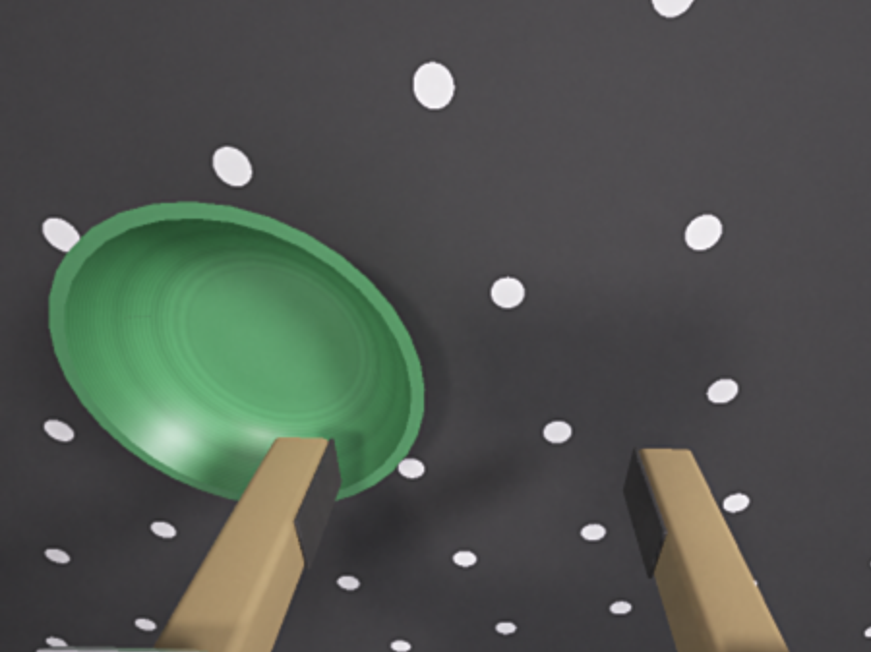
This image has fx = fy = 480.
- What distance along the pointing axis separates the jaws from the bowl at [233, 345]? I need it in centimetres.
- About 2.1 cm along the axis.
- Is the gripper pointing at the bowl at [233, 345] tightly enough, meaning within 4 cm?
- no
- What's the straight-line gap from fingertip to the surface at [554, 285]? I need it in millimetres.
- Estimated at 47 mm.
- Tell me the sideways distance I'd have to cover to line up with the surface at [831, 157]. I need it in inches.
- My estimate is 2.9 in to the right.
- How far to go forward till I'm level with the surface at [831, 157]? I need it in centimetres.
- 2.3 cm more.
